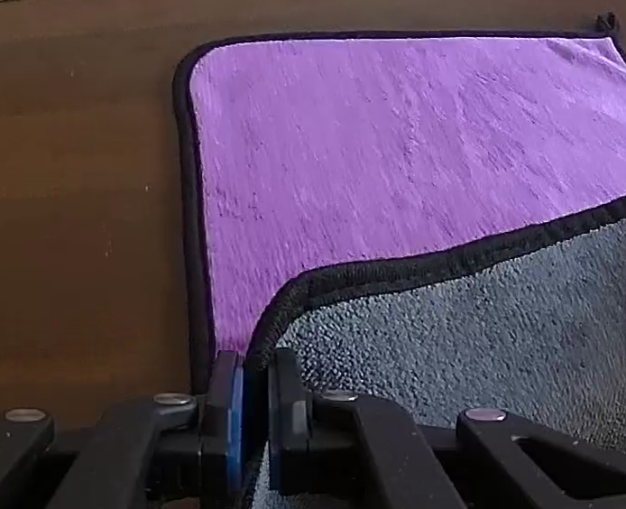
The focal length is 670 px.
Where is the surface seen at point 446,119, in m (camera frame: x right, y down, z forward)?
(0.068, -0.067, 0.331)

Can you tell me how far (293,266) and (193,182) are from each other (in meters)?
0.06

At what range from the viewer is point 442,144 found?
320 mm

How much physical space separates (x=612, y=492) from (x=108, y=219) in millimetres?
241

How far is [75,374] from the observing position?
0.765ft

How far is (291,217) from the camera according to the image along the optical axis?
0.28 meters

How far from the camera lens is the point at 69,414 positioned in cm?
22.3

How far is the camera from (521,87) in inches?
13.99

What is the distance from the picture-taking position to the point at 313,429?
106 mm

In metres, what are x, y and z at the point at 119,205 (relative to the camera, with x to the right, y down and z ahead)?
(-0.084, -0.021, 0.284)

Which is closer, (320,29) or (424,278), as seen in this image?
(424,278)

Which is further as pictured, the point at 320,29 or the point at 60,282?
the point at 320,29

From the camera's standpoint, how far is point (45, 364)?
234 millimetres

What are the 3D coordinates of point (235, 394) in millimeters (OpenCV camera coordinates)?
(-13, 25, 118)

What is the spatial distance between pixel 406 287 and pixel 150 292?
0.375ft

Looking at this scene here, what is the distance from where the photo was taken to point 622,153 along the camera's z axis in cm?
33.1

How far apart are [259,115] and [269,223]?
6.8 cm

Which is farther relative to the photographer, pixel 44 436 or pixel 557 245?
pixel 557 245

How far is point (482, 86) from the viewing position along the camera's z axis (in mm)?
352

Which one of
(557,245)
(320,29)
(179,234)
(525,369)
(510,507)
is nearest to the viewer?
(510,507)

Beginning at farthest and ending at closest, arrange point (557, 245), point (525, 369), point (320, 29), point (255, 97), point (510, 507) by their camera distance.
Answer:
point (320, 29), point (255, 97), point (557, 245), point (525, 369), point (510, 507)

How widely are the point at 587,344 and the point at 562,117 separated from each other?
18.3cm

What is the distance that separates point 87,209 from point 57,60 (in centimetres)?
11.6
